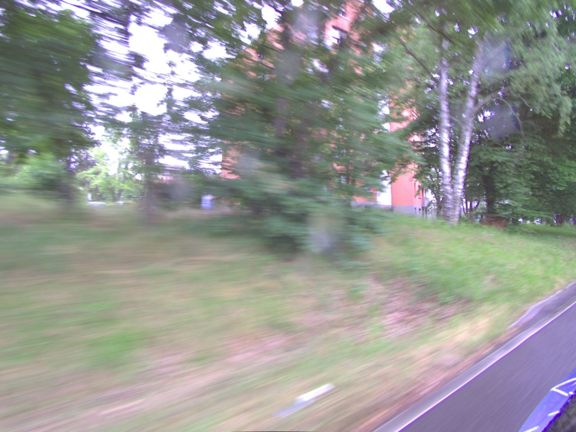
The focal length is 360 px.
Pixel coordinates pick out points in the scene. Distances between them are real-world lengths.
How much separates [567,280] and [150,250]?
813 cm

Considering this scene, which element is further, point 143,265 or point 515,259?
point 515,259

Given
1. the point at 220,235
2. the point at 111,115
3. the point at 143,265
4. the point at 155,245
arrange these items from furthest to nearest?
the point at 220,235, the point at 155,245, the point at 143,265, the point at 111,115

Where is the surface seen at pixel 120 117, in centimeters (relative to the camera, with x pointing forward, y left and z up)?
(466, 224, 126)

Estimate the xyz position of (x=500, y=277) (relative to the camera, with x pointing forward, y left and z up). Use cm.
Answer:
(685, -399, -111)

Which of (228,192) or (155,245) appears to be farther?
(228,192)

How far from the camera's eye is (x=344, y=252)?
291 inches

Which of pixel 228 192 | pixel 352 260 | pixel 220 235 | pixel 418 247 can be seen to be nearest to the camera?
pixel 228 192

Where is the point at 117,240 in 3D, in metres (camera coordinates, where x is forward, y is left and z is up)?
(5.62, 2.72, -0.37)

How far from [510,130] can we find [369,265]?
1295 cm

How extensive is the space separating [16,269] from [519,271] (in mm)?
8848

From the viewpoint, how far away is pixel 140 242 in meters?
5.38

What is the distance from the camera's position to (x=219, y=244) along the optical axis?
20.5ft

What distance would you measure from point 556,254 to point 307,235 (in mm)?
9643

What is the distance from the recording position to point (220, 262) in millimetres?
5736

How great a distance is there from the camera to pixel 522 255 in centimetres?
973

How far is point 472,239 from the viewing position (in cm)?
1154

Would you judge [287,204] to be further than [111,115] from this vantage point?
Yes

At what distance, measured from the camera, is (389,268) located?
23.0 ft

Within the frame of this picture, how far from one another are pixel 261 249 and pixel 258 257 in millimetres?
188

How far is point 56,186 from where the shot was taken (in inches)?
489

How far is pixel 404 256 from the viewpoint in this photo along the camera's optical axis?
772 centimetres

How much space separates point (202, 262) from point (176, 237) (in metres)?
0.67
